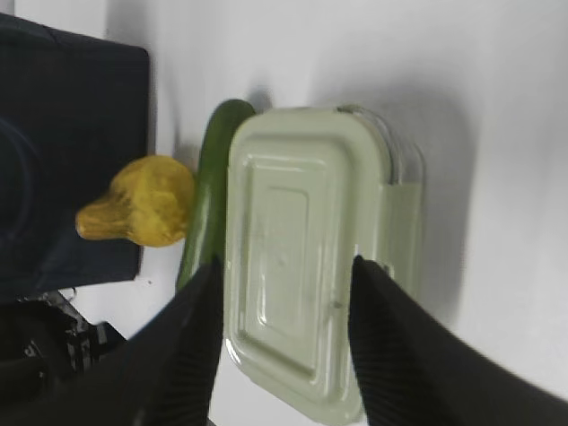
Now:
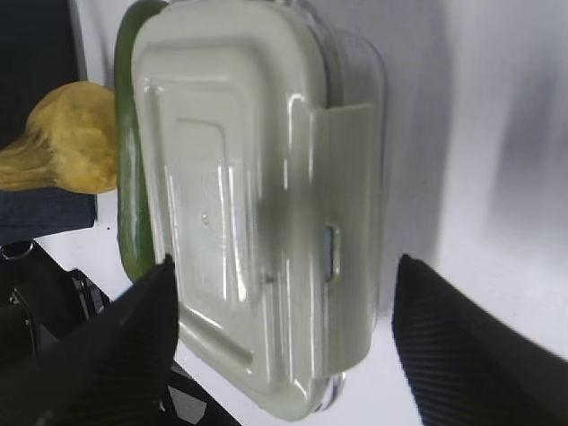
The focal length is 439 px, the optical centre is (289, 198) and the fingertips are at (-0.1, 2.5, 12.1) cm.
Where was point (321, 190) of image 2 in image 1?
[382, 240]
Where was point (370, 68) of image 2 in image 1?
[415, 162]
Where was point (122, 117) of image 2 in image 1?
[202, 184]
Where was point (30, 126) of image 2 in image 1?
[115, 187]
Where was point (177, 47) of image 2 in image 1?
[277, 137]
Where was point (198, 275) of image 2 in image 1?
[270, 308]
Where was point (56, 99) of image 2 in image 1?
[141, 168]
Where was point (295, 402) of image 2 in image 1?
[348, 409]
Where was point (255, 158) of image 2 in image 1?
[334, 216]
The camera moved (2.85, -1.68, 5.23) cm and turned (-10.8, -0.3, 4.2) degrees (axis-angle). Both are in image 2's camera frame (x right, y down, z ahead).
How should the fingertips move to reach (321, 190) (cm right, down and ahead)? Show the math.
Same point in image 1: (382, 240)
Lens distortion: small
Corrected for the turn = (382, 240) rotated by (10.8, 0.3, -4.2) degrees = (384, 150)
Parallax in x = 384 − 321 = 63 px
Pixels from centre = 384 − 289 = 95 px
Depth = (focal length × move right − pixels from centre × move ahead) ÷ parallax = (439 × 2.85 − 95 × 5.23) ÷ 63 = (1251.15 − 496.85) ÷ 63 = 754.3 ÷ 63 = 12.0 cm
Right of the camera = (x − centre x) × depth ÷ focal length = (321 − 289) × 12.0 ÷ 439 = 0.9 cm
Down from the camera = (y − centre y) × depth ÷ focal length = (190 − 198) × 12.0 ÷ 439 = -0.2 cm
From the fingertips = (right, down, depth) − fingertips = (0.9, -0.2, 12.0) − (-0.1, 2.5, 12.1) = (1.0, -2.7, -0.1) cm
Between the fingers? no
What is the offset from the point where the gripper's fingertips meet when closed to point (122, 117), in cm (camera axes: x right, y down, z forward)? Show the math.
Same point in image 1: (202, 184)
Lens distortion: small
Corrected for the turn = (202, 184) rotated by (10.8, 0.3, -4.2) degrees = (199, 106)
Parallax in x = 199 − 122 = 77 px
Pixels from centre = 199 − 289 = -90 px
Depth = (focal length × move right − pixels from centre × move ahead) ÷ parallax = (439 × 2.85 − (-90) × 5.23) ÷ 77 = (1251.15 − (-470.7)) ÷ 77 = 1721.85 ÷ 77 = 22.4 cm
Right of the camera = (x − centre x) × depth ÷ focal length = (122 − 289) × 22.4 ÷ 439 = -8.5 cm
Down from the camera = (y − centre y) × depth ÷ focal length = (117 − 198) × 22.4 ÷ 439 = -4.1 cm
From the fingertips = (right, down, depth) − fingertips = (-8.5, -4.1, 22.4) − (-0.1, 2.5, 12.1) = (-8.4, -6.6, 10.3) cm
Between the fingers? no
